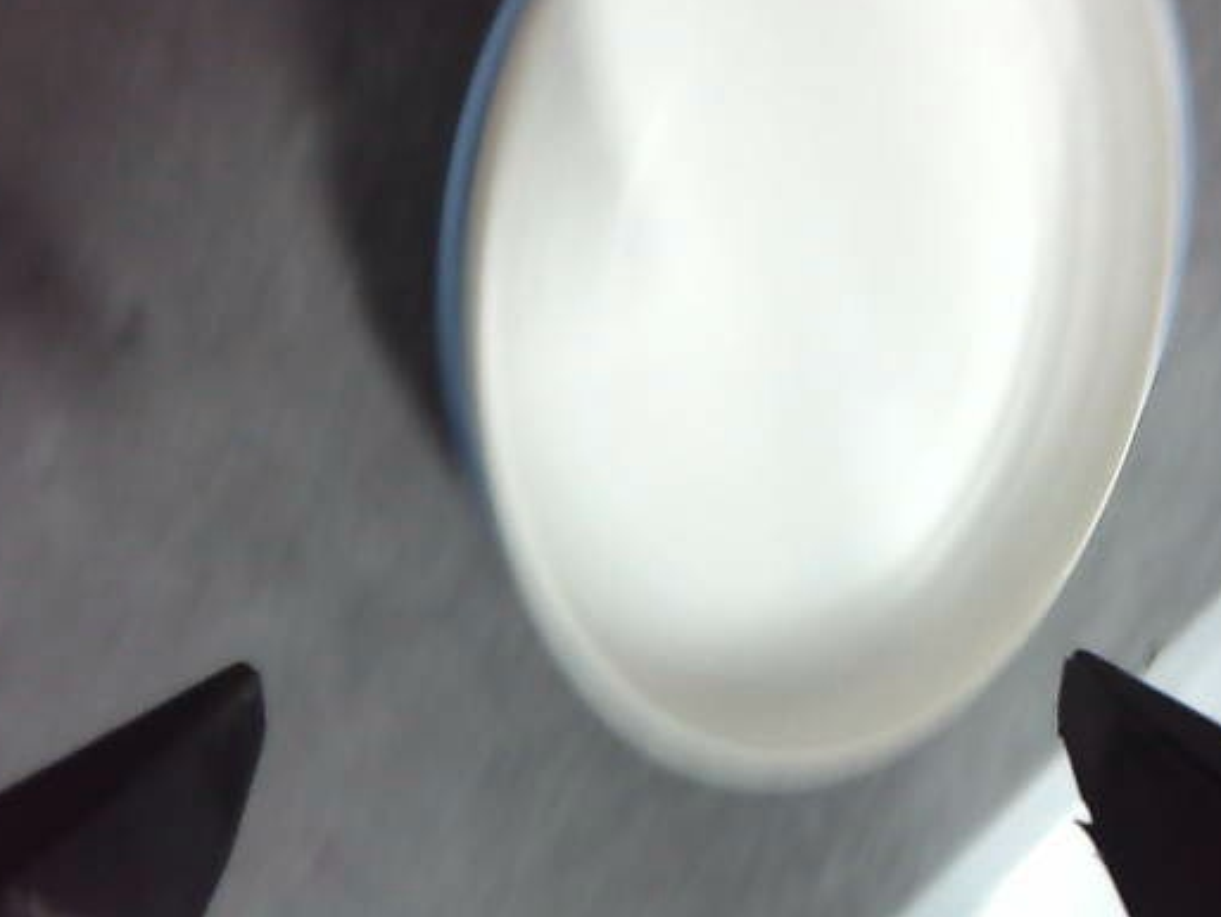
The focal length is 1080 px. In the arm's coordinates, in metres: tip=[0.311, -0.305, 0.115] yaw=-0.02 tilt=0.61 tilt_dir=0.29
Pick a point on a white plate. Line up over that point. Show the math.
White plate: at (815, 212)
Spot straight below the gripper: (393, 516)
Offset right in the picture ≈ 0.094 m
Offset up in the picture ≈ 0.055 m
Picture right, in the arm's axes = (cos(yaw), sin(yaw)) = (cos(-0.02), sin(-0.02)) = (1.000, -0.020)
Picture up, in the arm's axes = (-sin(yaw), cos(yaw)) = (0.020, 1.000)
Move = offset right × picture right + offset up × picture up = 0.094 × (1.000, -0.020) + 0.055 × (0.020, 1.000) = (0.095, 0.053) m
Target = tip + move = (0.311, -0.305) + (0.095, 0.053) = (0.406, -0.252) m
Distance to move = √(0.095² + 0.053²) = 0.109 m
Lined up to begin with (within 0.02 m)? 0.109 ≥ 0.02, so no
